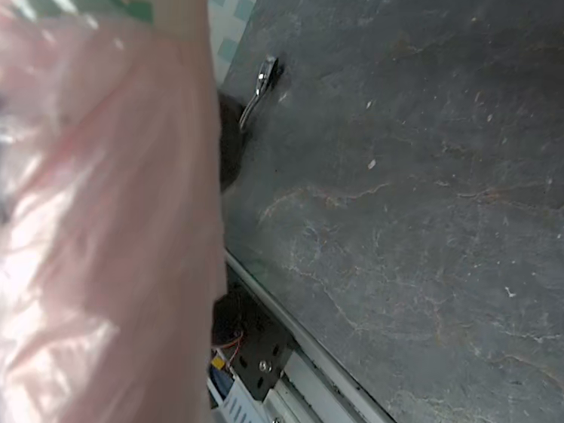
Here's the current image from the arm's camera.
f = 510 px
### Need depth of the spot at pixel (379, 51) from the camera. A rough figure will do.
50 centimetres

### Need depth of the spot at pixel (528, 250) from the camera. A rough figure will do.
34 centimetres

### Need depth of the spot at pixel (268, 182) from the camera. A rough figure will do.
58 centimetres

